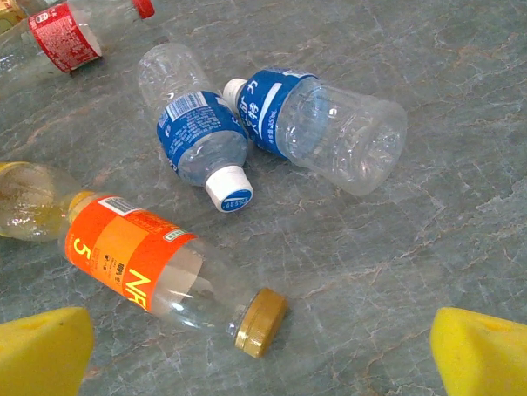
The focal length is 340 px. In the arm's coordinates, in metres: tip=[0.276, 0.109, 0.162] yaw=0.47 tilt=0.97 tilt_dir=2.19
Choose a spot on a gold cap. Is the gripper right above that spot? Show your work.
Gold cap: at (266, 313)
Going straight down, the gripper lands at: (308, 355)
Offset right in the picture ≈ -0.020 m
Offset up in the picture ≈ 0.021 m
Picture right, in the arm's axes = (cos(yaw), sin(yaw)) = (cos(0.47), sin(0.47)) = (0.892, 0.453)
Picture up, in the arm's axes = (-sin(yaw), cos(yaw)) = (-0.453, 0.892)
Move = offset right · picture right + offset up · picture up = -0.020 · (0.892, 0.453) + 0.021 · (-0.453, 0.892) = (-0.027, 0.010) m
Goal = tip + move = (0.276, 0.109) + (-0.027, 0.010) = (0.249, 0.119) m
Length of the move = √((-0.027)² + 0.010²) = 0.029 m
Lined up (within 0.02 m)? 0.029 ≥ 0.02, so no
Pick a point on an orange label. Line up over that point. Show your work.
Orange label: at (118, 242)
Going straight down, the gripper lands at: (308, 355)
Offset right in the picture ≈ -0.111 m
Offset up in the picture ≈ 0.063 m
Picture right, in the arm's axes = (cos(yaw), sin(yaw)) = (cos(0.47), sin(0.47)) = (0.892, 0.453)
Picture up, in the arm's axes = (-sin(yaw), cos(yaw)) = (-0.453, 0.892)
Move = offset right · picture right + offset up · picture up = -0.111 · (0.892, 0.453) + 0.063 · (-0.453, 0.892) = (-0.128, 0.006) m
Goal = tip + move = (0.276, 0.109) + (-0.128, 0.006) = (0.148, 0.115) m
Length of the move = √((-0.128)² + 0.006²) = 0.128 m
Lined up already (within 0.02 m)? 0.128 ≥ 0.02, so no
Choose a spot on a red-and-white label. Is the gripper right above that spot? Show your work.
Red-and-white label: at (54, 28)
Going straight down, the gripper lands at: (308, 355)
Offset right in the picture ≈ -0.240 m
Offset up in the picture ≈ 0.309 m
Picture right, in the arm's axes = (cos(yaw), sin(yaw)) = (cos(0.47), sin(0.47)) = (0.892, 0.453)
Picture up, in the arm's axes = (-sin(yaw), cos(yaw)) = (-0.453, 0.892)
Move = offset right · picture right + offset up · picture up = -0.240 · (0.892, 0.453) + 0.309 · (-0.453, 0.892) = (-0.354, 0.167) m
Goal = tip + move = (0.276, 0.109) + (-0.354, 0.167) = (-0.078, 0.276) m
Length of the move = √((-0.354)² + 0.167²) = 0.391 m
Lined up (within 0.02 m)? 0.391 ≥ 0.02, so no
